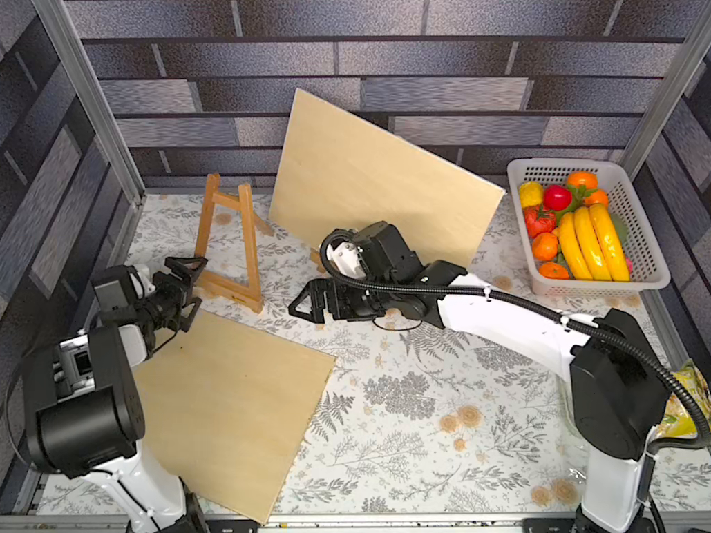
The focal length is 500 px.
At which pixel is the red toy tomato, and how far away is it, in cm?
(537, 224), 109.1 cm
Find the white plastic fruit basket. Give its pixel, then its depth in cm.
(582, 228), 102.7 cm
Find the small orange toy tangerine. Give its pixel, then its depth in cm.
(546, 246), 105.7 cm
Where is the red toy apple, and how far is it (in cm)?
(557, 197), 110.0 cm
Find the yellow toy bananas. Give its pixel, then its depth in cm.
(593, 249), 100.4 cm
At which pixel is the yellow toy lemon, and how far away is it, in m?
(530, 194), 1.137 m
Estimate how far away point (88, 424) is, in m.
0.481
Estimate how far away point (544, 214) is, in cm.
109.9
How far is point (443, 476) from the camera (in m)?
0.824
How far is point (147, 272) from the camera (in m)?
0.922
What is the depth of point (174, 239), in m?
1.144
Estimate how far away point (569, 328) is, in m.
0.523
